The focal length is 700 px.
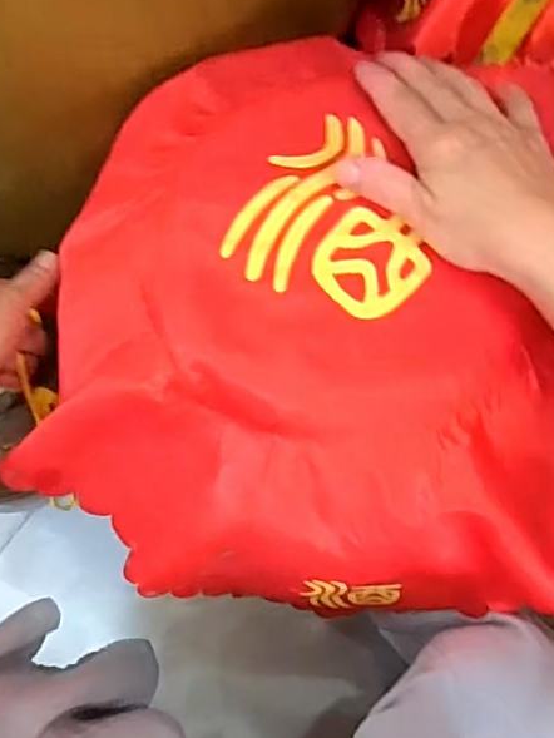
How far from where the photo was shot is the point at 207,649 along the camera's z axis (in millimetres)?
685

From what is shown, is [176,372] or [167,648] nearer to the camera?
[176,372]

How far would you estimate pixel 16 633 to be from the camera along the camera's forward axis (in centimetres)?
39.8

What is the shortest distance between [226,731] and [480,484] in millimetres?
462

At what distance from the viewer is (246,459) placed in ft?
1.186

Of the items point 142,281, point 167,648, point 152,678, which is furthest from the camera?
point 167,648

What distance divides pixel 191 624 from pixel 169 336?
0.428 m

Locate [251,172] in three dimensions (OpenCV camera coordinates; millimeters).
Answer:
(-15, -102, 393)

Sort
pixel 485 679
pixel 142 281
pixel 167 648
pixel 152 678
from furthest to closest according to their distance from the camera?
1. pixel 167 648
2. pixel 152 678
3. pixel 142 281
4. pixel 485 679

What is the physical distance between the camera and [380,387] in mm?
355

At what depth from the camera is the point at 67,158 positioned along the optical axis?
51.1 cm

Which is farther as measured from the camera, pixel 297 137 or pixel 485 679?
pixel 297 137

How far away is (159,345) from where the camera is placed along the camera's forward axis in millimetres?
365

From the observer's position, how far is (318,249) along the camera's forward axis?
0.375 meters

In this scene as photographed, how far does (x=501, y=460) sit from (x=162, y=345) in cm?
18.6

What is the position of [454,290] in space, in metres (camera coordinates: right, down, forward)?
(0.089, -0.037, 0.368)

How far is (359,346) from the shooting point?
1.176 ft

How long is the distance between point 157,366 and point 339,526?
12.6 cm

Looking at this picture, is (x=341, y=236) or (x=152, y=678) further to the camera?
(x=152, y=678)

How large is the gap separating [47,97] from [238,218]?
16.3 cm

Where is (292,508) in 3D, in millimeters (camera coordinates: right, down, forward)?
(8, 74, 361)

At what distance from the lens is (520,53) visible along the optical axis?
549 millimetres

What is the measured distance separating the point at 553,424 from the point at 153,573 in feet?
0.777
